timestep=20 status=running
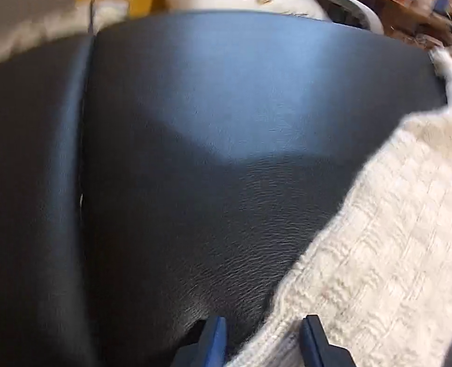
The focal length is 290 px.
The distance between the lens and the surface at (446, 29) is 126.9 cm.
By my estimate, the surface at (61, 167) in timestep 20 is 18.7 cm from the camera.
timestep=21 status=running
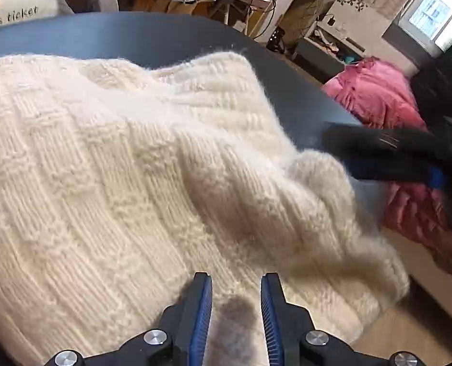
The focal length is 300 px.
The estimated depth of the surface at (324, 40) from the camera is 255.1 cm.
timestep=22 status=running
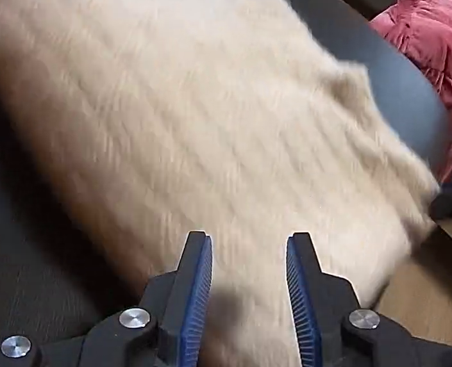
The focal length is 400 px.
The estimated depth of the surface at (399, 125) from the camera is 43.4 cm.
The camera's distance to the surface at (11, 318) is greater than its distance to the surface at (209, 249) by 3.5 cm.
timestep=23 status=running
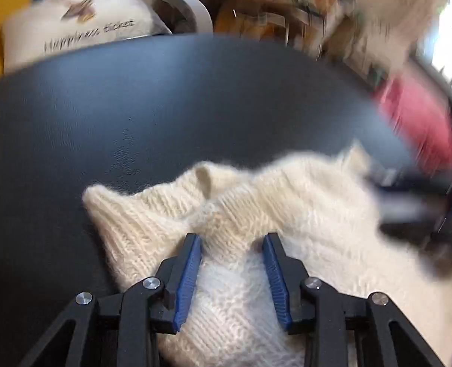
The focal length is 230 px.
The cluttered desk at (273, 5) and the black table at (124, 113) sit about 160.9 cm from each other.
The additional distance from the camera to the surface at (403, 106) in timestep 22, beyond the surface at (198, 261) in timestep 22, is 36.3 cm.
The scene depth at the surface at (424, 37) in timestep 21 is 226.3 cm.
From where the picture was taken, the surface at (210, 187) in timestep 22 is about 18.6 cm away.
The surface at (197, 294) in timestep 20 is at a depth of 14.2 cm.
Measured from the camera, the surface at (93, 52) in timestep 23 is 22.4 cm away.
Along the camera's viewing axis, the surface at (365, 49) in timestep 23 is 203.8 cm out.
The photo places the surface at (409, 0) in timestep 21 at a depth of 213.5 cm.
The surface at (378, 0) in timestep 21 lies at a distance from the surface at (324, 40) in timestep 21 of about 79.7 cm.
